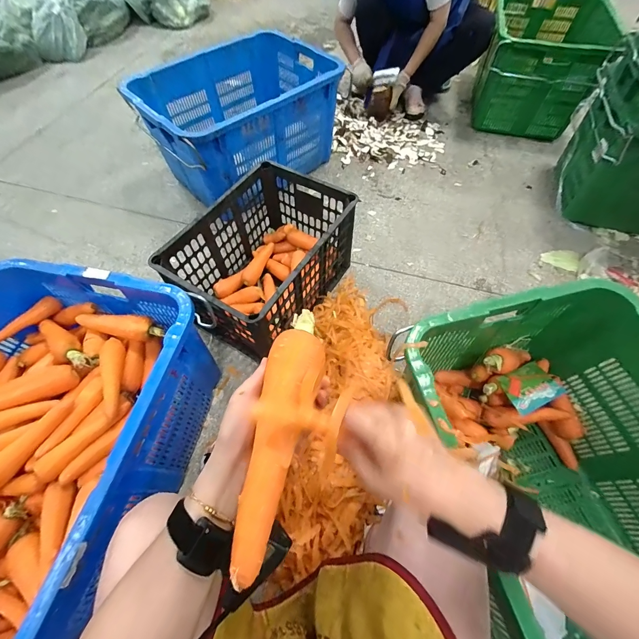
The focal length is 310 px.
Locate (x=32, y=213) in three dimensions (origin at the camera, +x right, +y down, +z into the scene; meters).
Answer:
(-1.199, -0.444, 1.284)

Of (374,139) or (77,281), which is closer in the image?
(77,281)

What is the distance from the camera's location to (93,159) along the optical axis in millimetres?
1414

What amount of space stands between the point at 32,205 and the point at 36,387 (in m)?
1.132

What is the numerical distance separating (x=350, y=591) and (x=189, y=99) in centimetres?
157.7

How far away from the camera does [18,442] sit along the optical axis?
0.539m

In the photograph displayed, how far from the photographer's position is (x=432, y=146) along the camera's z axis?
146.4cm

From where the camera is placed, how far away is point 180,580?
25.0cm

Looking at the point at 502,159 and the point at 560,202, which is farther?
the point at 502,159

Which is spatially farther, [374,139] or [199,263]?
[374,139]

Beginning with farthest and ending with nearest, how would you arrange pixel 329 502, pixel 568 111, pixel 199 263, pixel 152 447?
pixel 568 111, pixel 199 263, pixel 329 502, pixel 152 447

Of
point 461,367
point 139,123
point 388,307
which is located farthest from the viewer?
point 139,123

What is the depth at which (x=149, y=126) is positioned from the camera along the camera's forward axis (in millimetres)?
1057

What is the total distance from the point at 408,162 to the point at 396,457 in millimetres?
1479

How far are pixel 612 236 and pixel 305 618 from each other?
1.553 meters

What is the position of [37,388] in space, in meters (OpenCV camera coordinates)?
(-0.556, 0.136, 0.605)

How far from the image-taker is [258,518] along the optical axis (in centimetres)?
23.6

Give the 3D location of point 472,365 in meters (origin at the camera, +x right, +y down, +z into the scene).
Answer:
(0.398, 0.120, 0.798)

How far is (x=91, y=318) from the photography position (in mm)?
699

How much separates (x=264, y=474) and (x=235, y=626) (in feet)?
0.783

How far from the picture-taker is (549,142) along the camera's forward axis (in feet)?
4.729

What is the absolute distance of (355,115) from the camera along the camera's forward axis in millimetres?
1526

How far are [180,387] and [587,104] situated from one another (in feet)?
5.871
